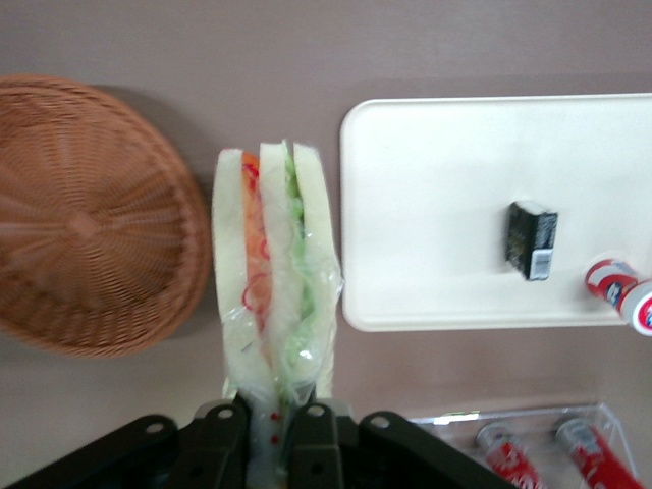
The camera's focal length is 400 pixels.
Q1. What's the 3D distance the spot at (526, 427) to the spot at (544, 274)?
A1. 27.0 centimeters

Q2. camera to the spot at (526, 427) distance pls
A2. 55.1 centimeters

Q3. Which is farther out, the spot at (338, 352) or the spot at (537, 178)?
A3. the spot at (338, 352)

Q4. camera to the spot at (46, 280) distance pls
A4. 45.5 centimeters

